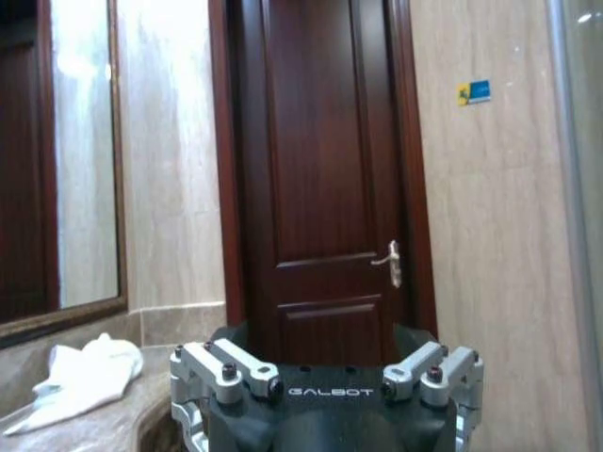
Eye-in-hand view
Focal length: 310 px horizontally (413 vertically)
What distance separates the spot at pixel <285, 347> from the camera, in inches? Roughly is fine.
Approx. 54in

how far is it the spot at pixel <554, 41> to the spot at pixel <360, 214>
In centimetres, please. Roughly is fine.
Approx. 89cm

